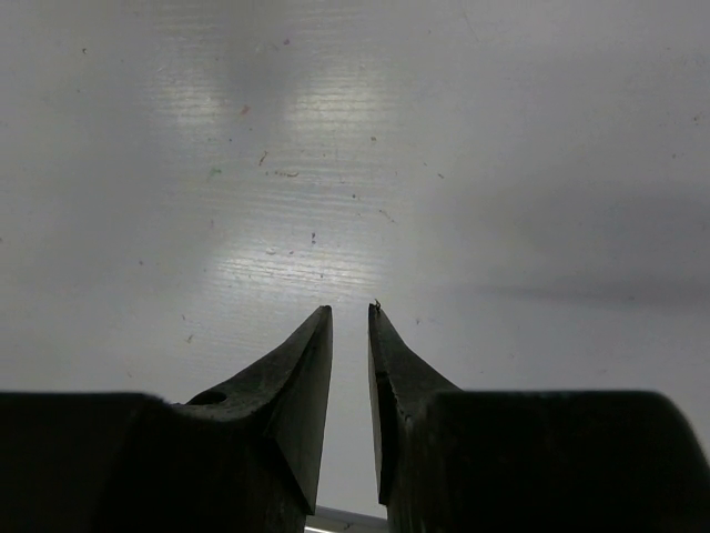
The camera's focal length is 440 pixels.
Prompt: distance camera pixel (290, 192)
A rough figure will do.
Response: 24 cm

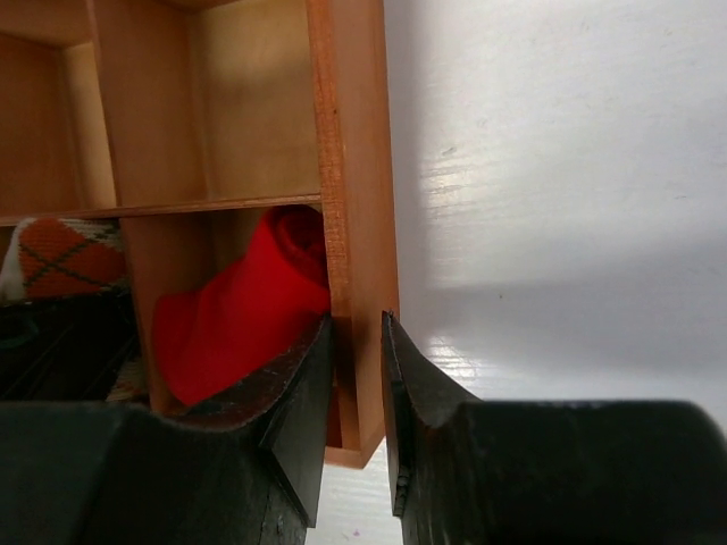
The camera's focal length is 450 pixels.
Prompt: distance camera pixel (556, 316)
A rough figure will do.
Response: 16 cm

